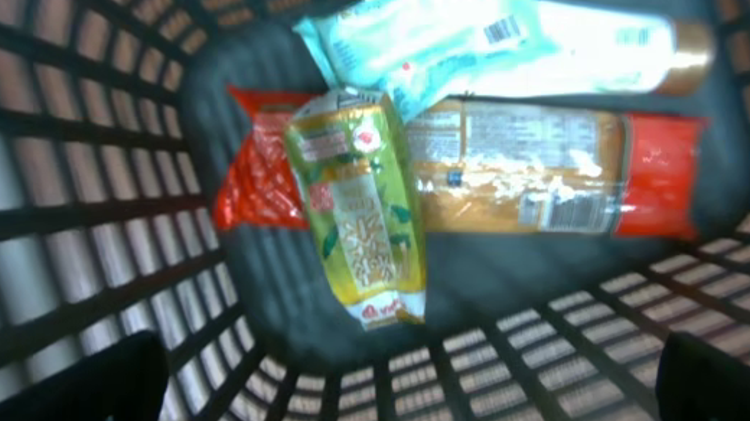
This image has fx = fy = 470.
**Question:** If the fingers spread to 27 millimeters, is the green packet too wide for them? (Y/N)
**Answer:** Y.

**Question:** To reach the gold cap at [695, 49], does the green packet need to go left or right, judging by the image?
**Answer:** Right.

**Question:** quick one: in the image, would the green packet go down or up to get to the gold cap at [695, 49]?
**Answer:** Up.

